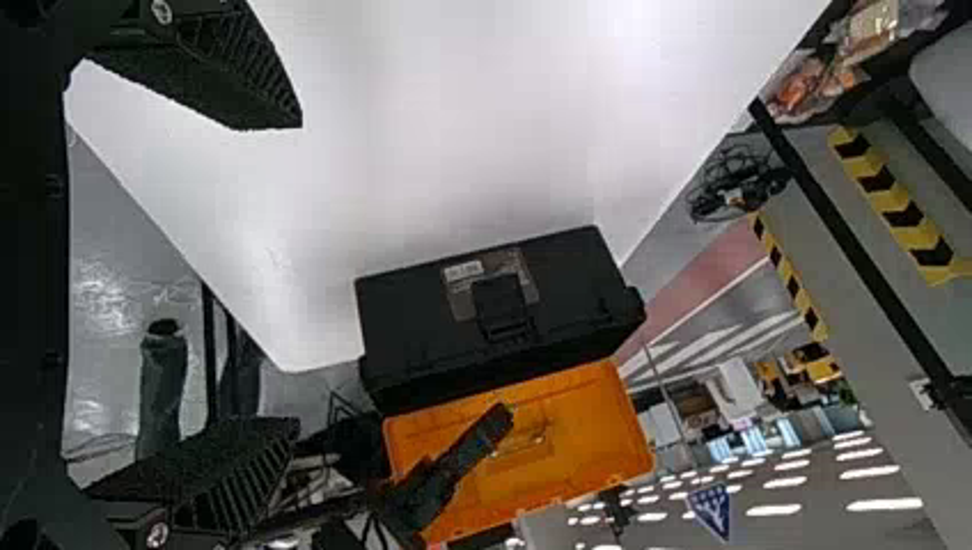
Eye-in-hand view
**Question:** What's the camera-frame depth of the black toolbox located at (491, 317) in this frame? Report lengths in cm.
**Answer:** 59.1 cm

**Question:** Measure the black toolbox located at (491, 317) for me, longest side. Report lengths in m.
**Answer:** 0.324 m

